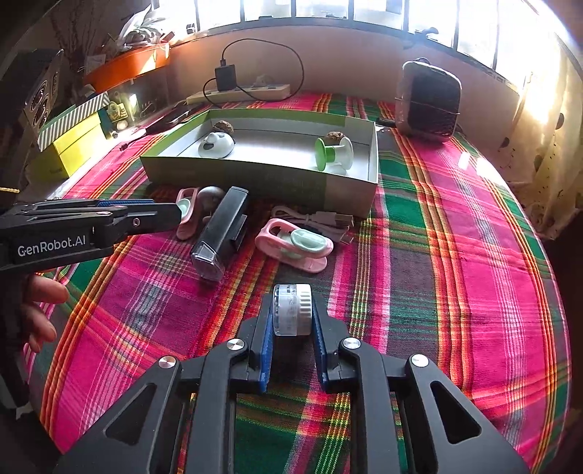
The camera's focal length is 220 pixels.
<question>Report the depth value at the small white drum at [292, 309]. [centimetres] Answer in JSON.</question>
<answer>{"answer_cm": 10.3}</answer>
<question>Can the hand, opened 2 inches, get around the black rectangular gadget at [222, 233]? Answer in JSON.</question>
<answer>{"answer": true}</answer>
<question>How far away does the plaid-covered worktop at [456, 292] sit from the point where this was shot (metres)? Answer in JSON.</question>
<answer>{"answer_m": 0.128}</answer>
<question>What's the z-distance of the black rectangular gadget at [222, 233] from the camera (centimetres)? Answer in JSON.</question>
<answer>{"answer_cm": 13.4}</answer>
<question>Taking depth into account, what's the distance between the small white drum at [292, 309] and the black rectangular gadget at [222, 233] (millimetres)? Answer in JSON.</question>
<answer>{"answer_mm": 64}</answer>
